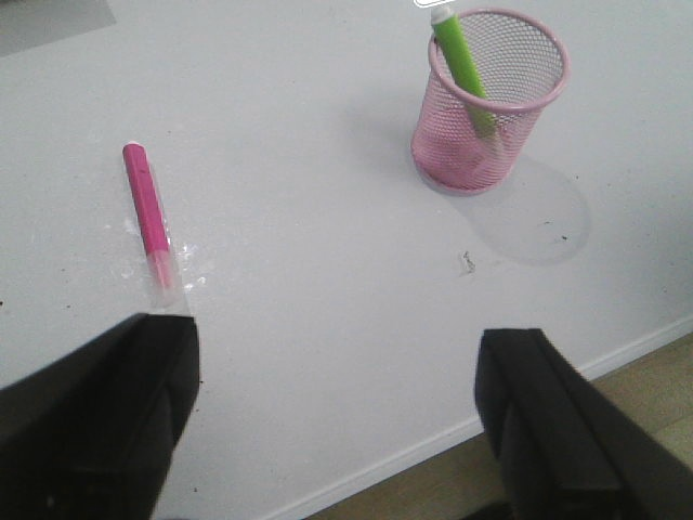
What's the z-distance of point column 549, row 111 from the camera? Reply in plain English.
Point column 549, row 111 lies at roughly 441 mm from the camera.
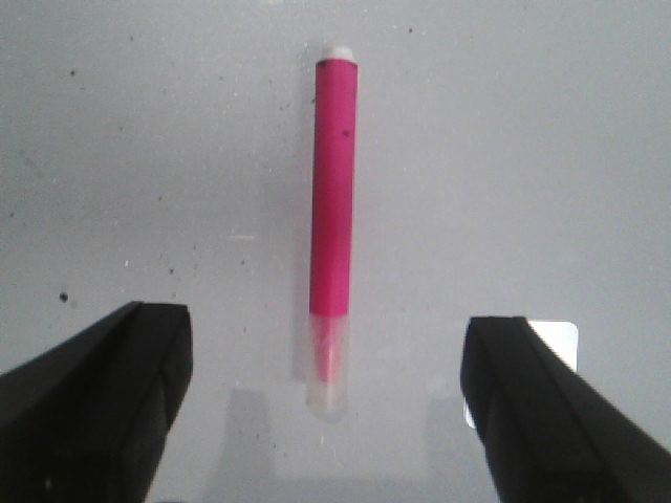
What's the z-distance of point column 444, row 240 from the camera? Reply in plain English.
Point column 444, row 240 lies at roughly 207 mm from the camera.
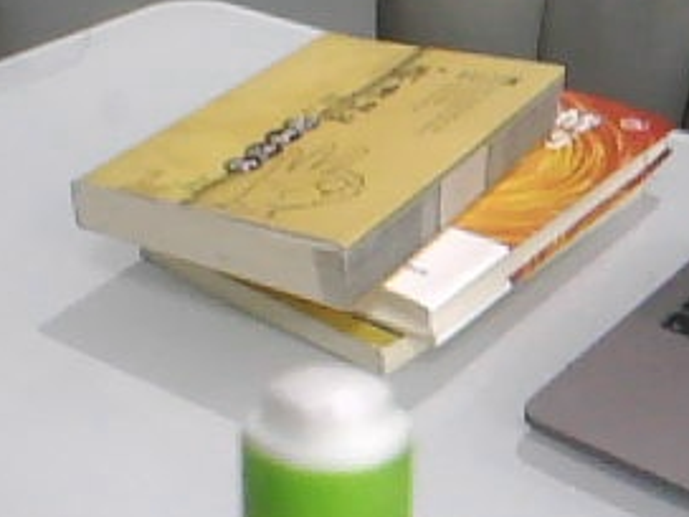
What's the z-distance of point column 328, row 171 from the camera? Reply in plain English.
Point column 328, row 171 lies at roughly 530 mm from the camera.
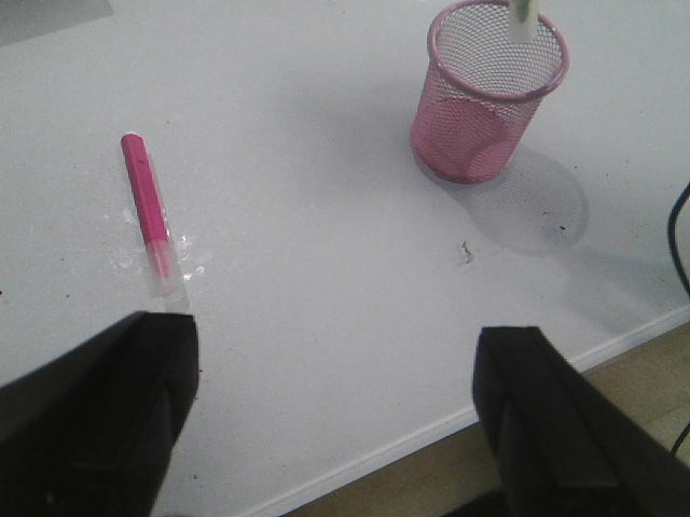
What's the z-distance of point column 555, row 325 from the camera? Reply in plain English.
Point column 555, row 325 lies at roughly 352 mm from the camera.
